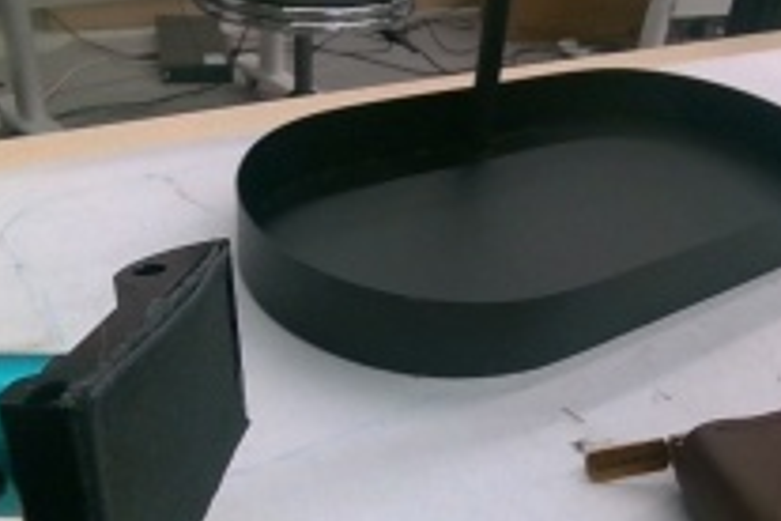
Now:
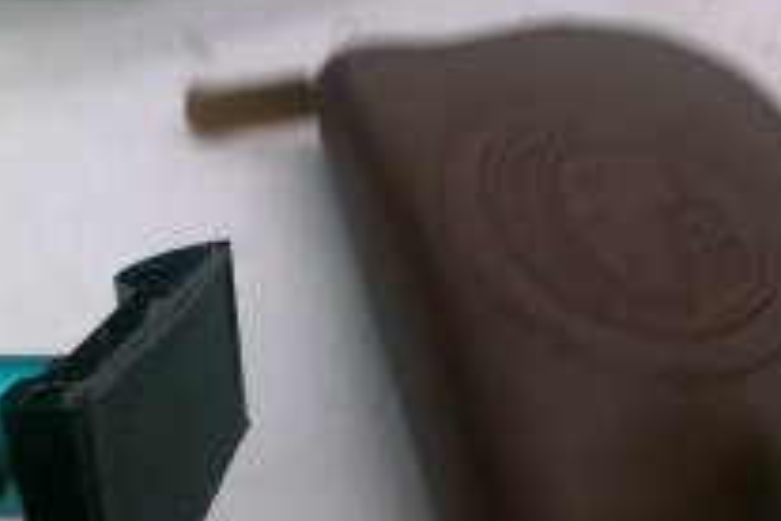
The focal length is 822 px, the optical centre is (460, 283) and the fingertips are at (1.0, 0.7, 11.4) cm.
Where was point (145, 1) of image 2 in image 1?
[533, 385]
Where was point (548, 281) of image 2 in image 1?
out of view
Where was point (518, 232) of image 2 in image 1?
out of view
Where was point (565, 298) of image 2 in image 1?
out of view
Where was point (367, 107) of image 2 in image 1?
[723, 462]
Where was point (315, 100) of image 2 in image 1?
[672, 457]
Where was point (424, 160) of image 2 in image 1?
[774, 497]
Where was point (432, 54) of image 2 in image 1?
[758, 431]
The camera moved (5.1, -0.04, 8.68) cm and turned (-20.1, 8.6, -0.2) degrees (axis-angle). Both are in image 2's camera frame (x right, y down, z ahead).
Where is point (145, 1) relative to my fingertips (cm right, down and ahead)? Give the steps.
Match in image 1: (533, 385)
Lens distortion: small
Without the rotation = (533, 385) rotated by (20.1, -8.6, 0.2) degrees = (408, 92)
Disparity in x = 408 - 145 = 263 px
Pixels from centre = 408 - 460 = -52 px
Depth = (focal length × move right - pixels from centre × move ahead) / disparity = (822 × 5.1 - (-52) × 8.68) / 263 = (4192.2 - (-451.36)) / 263 = 4643.56 / 263 = 17.7 cm
Right of the camera = (x - centre x) × depth / focal length = (145 - 460) × 17.7 / 822 = -6.8 cm
Down from the camera = (y - centre y) × depth / focal length = (1 - 283) × 17.7 / 822 = -6.1 cm
From the fingertips = (right, down, depth) - fingertips = (-6.8, -6.1, 17.7) - (1.0, 0.7, 11.4) = (-7.8, -6.8, 6.3) cm
If I closed now, would that point be between the fingertips? no
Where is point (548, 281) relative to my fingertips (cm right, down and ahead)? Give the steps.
Match in image 1: out of view, so can't triangulate
Estimated depth ≈ 11.2 cm
Right of the camera = (x - centre x) × depth / focal length = (548 - 460) × 11.2 / 822 = 1.2 cm
Down from the camera = (y - centre y) × depth / focal length = (281 - 283) × 11.2 / 822 = 0.0 cm
From the fingertips = (right, down, depth) - fingertips = (1.2, 0.0, 11.2) - (1.0, 0.7, 11.4) = (0.2, -0.7, -0.2) cm
If I closed now, would that point be between the fingertips? yes
